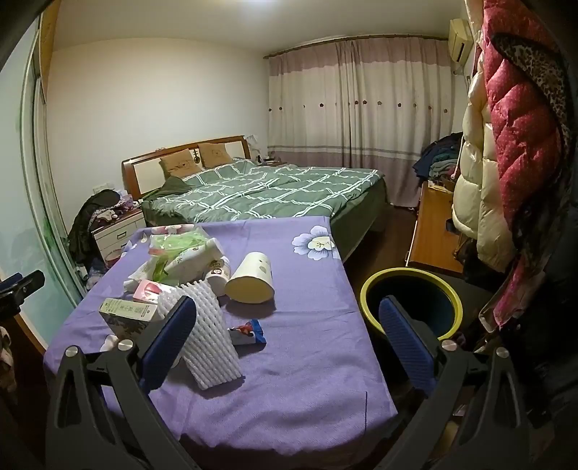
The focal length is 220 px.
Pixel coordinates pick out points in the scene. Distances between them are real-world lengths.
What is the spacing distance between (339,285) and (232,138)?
10.778ft

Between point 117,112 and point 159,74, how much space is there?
0.75 meters

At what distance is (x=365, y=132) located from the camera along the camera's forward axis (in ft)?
9.31

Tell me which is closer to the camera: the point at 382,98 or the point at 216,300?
the point at 216,300

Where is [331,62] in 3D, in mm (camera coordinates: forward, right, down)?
(2617, 690, -2690)

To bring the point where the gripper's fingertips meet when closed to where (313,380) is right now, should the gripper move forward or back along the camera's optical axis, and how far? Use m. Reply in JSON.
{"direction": "forward", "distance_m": 0.100}

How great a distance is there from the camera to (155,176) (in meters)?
2.24

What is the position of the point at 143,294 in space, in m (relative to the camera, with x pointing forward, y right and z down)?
(0.274, -0.214, 0.088)

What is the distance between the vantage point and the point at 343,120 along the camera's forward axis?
2.95 metres

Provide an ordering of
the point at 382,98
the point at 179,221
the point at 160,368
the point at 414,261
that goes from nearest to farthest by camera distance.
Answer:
the point at 160,368 → the point at 414,261 → the point at 179,221 → the point at 382,98

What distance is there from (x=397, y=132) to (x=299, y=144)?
162.7cm

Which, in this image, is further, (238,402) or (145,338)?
(238,402)

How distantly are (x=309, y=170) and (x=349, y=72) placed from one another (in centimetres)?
184.3

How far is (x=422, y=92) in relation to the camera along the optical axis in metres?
2.11

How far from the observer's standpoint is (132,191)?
204.8 cm

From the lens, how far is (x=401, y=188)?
2780 millimetres

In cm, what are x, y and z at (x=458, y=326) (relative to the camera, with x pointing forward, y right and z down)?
(30.2, 33.0, 17.3)

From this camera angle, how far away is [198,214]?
1.39 meters

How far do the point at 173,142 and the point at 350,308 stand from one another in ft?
9.59

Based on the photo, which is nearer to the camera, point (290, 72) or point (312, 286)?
point (312, 286)

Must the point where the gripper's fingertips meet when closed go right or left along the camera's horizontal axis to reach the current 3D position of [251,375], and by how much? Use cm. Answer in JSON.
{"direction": "left", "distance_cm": 4.5}

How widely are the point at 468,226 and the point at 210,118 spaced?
3273 millimetres

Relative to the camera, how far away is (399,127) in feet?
8.28

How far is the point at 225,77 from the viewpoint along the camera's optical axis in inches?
107.23

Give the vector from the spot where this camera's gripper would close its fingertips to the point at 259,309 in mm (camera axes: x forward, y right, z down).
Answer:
(228, -47, 86)

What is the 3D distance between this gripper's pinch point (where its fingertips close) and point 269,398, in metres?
0.18

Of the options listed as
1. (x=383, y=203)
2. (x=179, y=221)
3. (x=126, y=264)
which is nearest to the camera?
(x=126, y=264)
